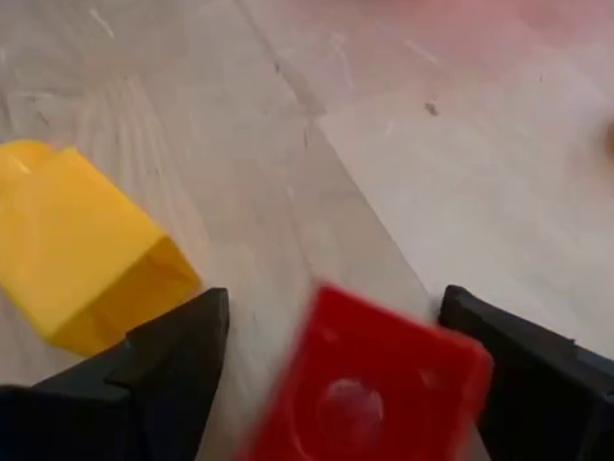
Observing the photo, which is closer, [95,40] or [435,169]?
[435,169]

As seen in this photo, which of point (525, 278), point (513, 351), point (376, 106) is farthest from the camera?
point (376, 106)

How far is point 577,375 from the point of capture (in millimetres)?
63

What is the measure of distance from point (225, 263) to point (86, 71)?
8.7cm

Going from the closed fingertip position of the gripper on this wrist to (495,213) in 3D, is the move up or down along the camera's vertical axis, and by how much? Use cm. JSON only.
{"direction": "up", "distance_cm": 2.4}

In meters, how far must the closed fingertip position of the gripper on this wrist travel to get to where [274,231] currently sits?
0.026

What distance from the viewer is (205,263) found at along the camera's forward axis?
108 millimetres

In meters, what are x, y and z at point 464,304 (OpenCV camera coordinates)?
(0.036, 0.017, 0.096)

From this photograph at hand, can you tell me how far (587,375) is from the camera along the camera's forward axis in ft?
0.207

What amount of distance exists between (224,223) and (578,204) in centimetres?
9.5

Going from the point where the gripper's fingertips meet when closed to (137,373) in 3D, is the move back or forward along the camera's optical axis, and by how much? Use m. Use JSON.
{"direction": "back", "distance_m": 0.049}

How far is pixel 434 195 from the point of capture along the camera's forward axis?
11.3cm

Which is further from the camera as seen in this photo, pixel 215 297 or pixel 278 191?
pixel 278 191

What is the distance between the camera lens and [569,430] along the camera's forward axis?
6.4 cm

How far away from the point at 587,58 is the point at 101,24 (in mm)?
164

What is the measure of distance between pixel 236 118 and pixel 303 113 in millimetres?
21

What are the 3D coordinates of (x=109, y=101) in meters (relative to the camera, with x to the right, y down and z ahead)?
(-0.064, -0.041, 0.131)

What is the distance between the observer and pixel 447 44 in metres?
0.135

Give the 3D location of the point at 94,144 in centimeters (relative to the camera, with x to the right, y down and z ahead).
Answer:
(-6.5, -2.6, 12.5)

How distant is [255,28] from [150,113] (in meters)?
0.047

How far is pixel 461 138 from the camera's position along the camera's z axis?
12.0cm

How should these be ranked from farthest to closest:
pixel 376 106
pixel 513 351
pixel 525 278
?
1. pixel 376 106
2. pixel 525 278
3. pixel 513 351

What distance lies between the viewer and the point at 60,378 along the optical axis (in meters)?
0.060

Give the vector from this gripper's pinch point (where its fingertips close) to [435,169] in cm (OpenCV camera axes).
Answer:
(2.7, -3.6, 0.7)

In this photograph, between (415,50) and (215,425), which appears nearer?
(215,425)

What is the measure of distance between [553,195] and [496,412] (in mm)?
62

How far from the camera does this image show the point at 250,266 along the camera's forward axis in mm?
108
